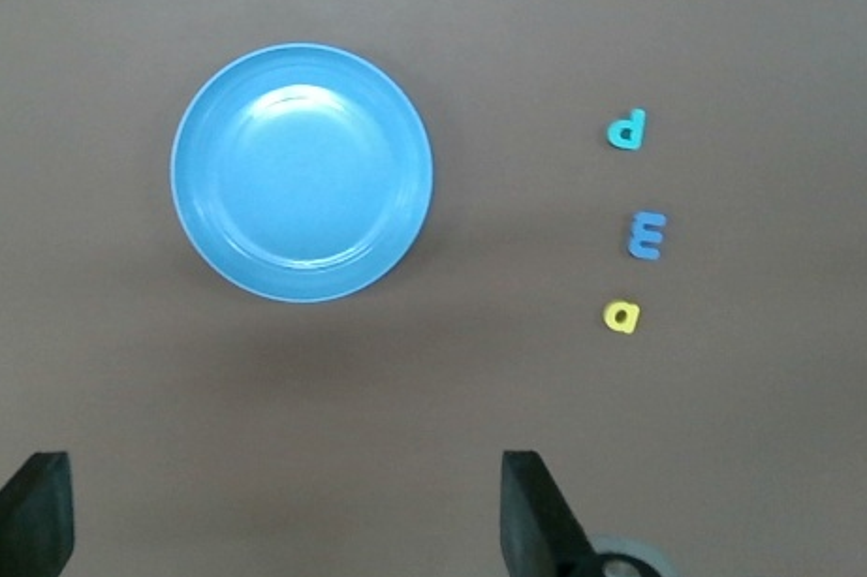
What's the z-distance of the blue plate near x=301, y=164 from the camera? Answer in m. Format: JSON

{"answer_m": 0.570}

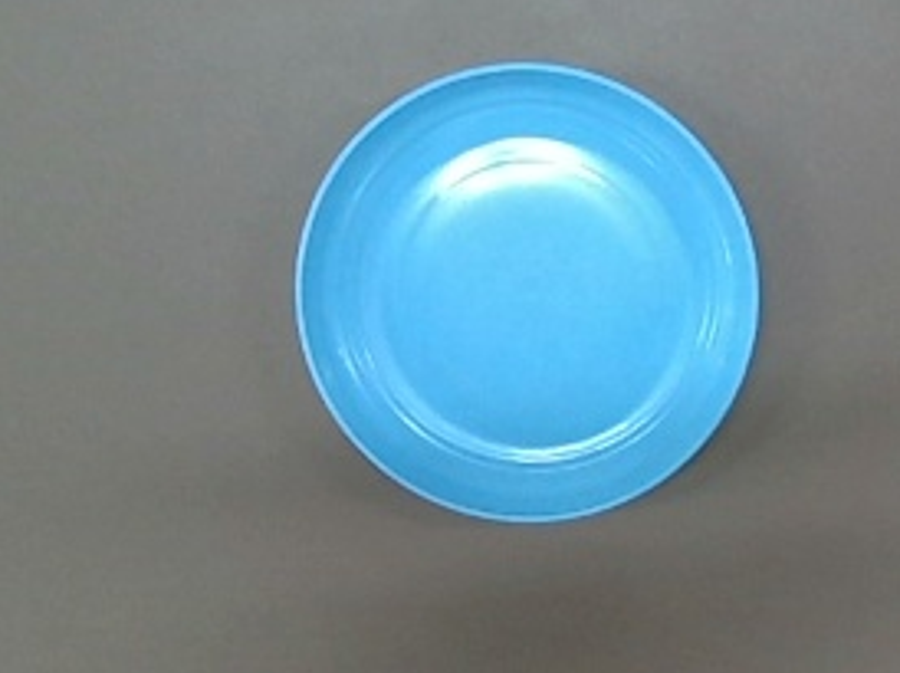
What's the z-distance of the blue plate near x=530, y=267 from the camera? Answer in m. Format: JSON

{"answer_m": 0.563}

